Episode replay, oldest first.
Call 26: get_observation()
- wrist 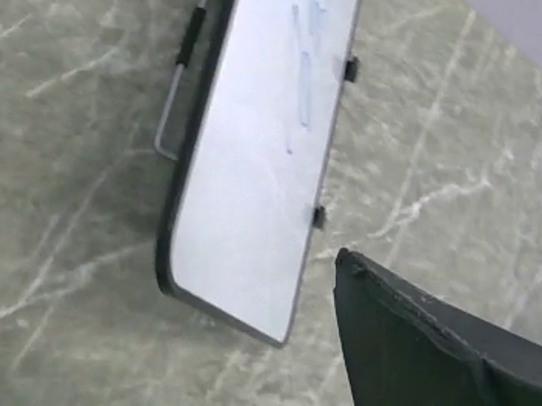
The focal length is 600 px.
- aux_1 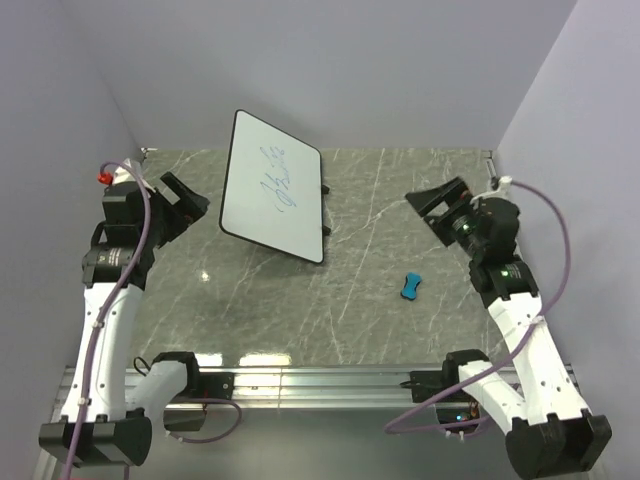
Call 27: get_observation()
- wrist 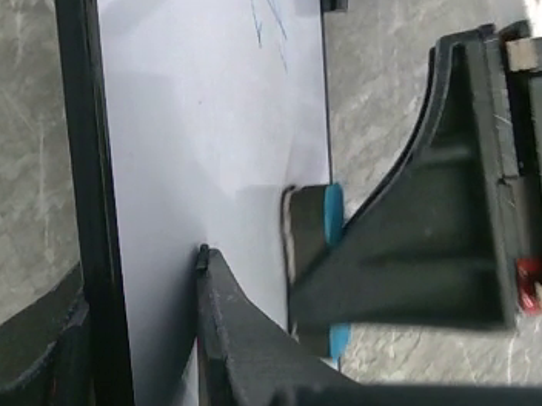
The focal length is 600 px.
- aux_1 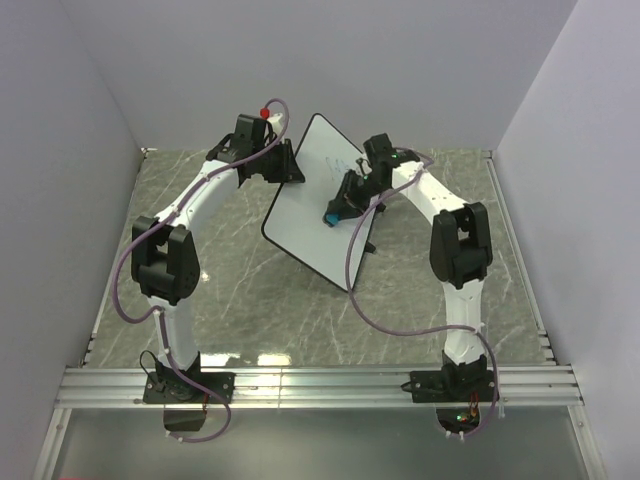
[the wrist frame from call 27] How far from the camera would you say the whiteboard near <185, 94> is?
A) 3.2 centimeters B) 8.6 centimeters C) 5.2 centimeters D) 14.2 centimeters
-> D
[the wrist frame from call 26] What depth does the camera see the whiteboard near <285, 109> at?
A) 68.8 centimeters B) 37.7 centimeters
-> B
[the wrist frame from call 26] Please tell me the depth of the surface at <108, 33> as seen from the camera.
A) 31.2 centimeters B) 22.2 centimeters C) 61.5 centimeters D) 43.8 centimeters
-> D
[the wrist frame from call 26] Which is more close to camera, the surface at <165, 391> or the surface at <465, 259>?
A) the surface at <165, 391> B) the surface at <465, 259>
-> A
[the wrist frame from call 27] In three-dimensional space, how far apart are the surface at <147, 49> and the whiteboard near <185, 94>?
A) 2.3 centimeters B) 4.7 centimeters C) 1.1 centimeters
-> A
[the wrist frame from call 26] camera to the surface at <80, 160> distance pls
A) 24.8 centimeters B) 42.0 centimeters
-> B
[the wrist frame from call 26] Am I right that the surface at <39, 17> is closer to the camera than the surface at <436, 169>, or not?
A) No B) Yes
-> B
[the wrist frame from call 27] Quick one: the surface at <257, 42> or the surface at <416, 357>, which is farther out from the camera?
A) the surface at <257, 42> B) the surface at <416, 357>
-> B
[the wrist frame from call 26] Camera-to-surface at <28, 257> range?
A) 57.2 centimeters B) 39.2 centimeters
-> B
